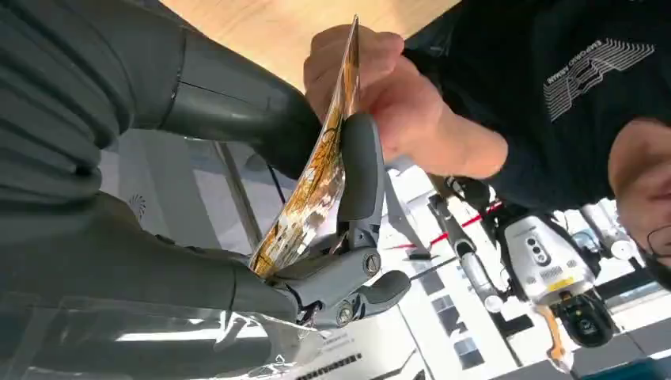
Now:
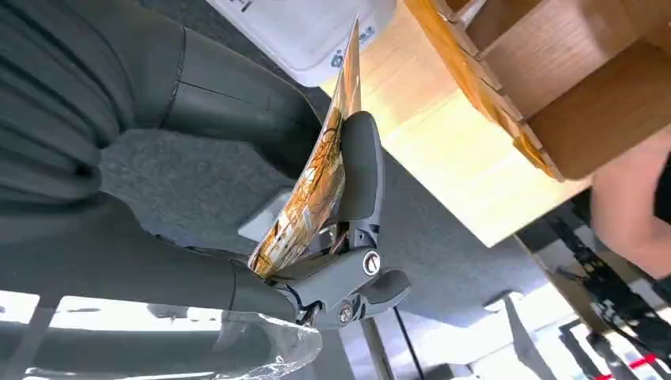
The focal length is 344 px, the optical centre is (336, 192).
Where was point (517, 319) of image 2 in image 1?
[392, 192]
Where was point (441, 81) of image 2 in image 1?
out of view
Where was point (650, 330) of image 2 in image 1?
[474, 190]
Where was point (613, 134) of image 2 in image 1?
out of view
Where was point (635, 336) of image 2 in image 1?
[464, 195]
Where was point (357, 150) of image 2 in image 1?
moved
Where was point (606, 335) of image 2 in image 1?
[448, 199]
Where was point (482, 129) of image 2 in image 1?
out of view
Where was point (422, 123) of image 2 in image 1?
out of view
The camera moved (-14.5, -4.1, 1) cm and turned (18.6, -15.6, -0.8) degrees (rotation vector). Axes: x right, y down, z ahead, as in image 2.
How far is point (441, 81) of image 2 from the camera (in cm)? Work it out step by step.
Match in image 1: out of view, so can't triangulate
Depth ≈ 30.1 cm
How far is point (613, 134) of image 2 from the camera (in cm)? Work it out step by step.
Match in image 1: out of view, so can't triangulate
Depth ≈ 21.4 cm
